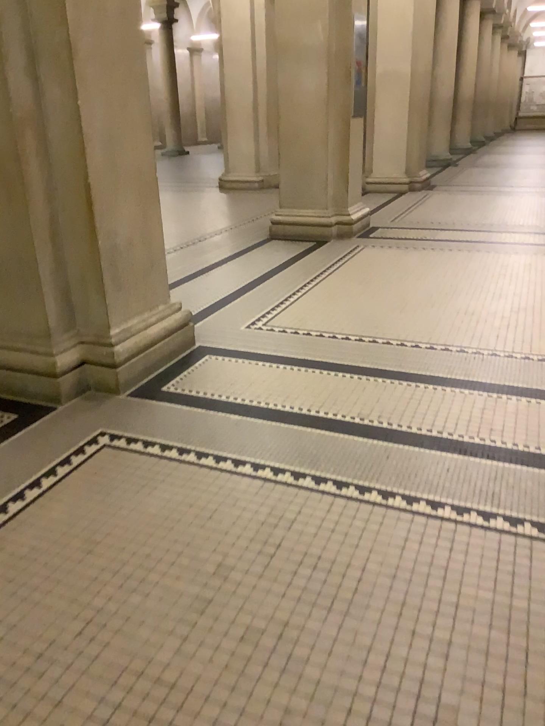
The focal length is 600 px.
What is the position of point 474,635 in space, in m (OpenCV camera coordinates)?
(0.51, 0.70, 1.50)

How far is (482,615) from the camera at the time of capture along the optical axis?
5.12 ft

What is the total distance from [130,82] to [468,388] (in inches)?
83.3

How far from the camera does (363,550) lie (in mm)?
1812

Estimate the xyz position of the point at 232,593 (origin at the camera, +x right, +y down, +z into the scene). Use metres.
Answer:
(-0.11, 0.66, 1.66)

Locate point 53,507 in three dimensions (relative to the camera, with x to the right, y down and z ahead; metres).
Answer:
(-0.75, 0.52, 2.06)

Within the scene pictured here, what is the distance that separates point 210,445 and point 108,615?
3.01 ft

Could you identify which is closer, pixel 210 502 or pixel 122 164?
pixel 210 502

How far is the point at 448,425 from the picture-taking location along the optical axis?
2514 millimetres

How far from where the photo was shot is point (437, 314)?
3.90 metres

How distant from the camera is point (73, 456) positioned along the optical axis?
238 centimetres

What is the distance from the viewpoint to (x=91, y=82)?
257cm

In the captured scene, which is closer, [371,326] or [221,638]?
[221,638]

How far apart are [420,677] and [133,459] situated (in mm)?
1345

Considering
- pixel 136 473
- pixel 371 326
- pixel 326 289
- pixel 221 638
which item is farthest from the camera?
pixel 326 289

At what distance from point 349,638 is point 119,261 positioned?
2.00m

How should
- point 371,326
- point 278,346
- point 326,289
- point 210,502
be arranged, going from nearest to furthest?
point 210,502, point 278,346, point 371,326, point 326,289

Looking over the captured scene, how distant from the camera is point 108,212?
2.74 m

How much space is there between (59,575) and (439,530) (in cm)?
115

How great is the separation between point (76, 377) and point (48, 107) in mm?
1184

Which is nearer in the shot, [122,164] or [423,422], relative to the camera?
[423,422]

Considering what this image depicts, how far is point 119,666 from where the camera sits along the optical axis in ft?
4.73

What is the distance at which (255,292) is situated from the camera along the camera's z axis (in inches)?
177
